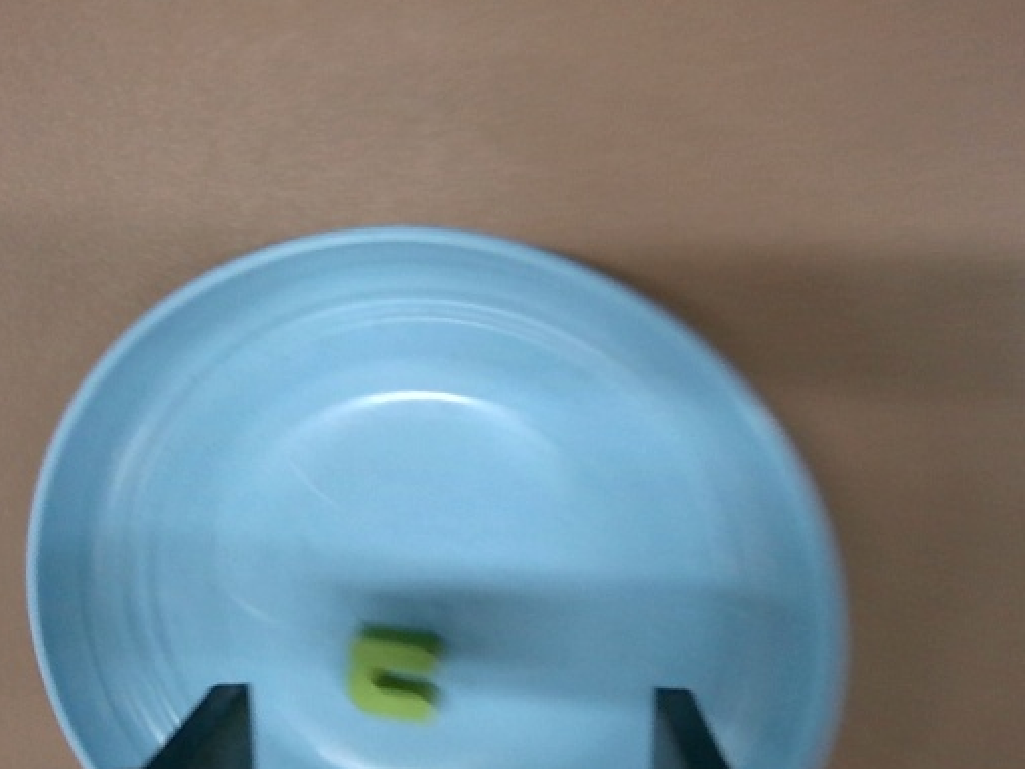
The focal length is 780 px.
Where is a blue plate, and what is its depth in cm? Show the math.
Location: (442, 435)
Opposite edges: (29, 573), (836, 573)
Apparent size = 836 − 29 = 807 px
True size ≈ 19.4 cm
Distance from the camera = focal length × true size / apparent size = 780 × 19.4 / 807 = 18.8 cm
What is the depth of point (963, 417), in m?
0.187
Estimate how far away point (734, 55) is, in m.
0.174
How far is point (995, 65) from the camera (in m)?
0.169
